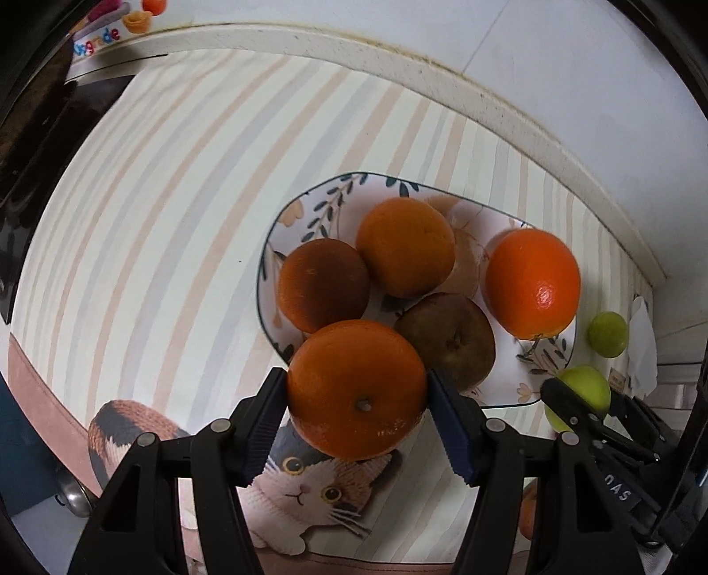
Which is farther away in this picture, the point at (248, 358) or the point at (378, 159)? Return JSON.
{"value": "point at (378, 159)"}
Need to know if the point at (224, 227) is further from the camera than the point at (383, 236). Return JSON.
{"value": true}
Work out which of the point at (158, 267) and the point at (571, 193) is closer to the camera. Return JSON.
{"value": "point at (158, 267)"}
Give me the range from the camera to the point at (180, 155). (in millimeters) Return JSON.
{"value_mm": 188}
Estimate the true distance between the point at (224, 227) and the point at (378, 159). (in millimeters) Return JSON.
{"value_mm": 141}
